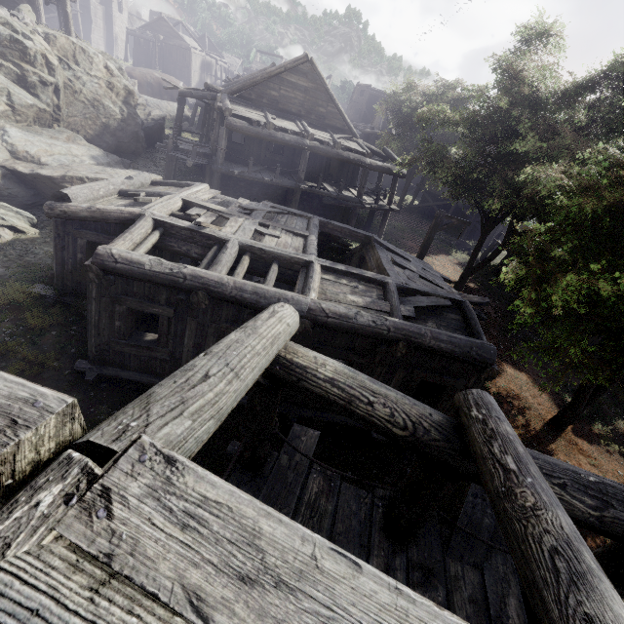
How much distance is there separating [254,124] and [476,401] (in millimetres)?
17625

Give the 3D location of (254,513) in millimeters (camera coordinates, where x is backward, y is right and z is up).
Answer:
(-1196, -219, -772)

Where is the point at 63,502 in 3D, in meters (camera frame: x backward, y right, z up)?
(-1.04, -0.83, -0.64)

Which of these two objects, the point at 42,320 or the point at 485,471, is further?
the point at 42,320

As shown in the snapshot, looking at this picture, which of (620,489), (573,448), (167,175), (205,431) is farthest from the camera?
(167,175)

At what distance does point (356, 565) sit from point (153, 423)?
3.29 ft

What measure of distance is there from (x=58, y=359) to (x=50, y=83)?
15.7 meters

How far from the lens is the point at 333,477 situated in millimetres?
4848

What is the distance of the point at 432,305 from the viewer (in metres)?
8.19

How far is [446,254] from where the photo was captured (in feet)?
84.2

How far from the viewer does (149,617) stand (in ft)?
2.93

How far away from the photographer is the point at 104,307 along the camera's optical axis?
22.2ft

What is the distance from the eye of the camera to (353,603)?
1.06 metres

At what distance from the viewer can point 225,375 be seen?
6.22 feet

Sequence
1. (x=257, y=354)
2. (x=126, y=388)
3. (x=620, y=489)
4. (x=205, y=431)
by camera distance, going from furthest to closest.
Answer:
(x=126, y=388) → (x=620, y=489) → (x=257, y=354) → (x=205, y=431)

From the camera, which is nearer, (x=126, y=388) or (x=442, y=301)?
(x=126, y=388)

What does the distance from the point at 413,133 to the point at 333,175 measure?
11215mm

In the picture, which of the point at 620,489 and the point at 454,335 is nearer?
the point at 620,489

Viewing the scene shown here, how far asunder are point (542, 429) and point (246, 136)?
20.0 m

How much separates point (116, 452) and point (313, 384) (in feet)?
7.29

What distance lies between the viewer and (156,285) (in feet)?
21.3

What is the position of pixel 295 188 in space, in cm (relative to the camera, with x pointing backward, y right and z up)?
(-1834, -95, 725)

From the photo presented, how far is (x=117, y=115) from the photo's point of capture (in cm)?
1933
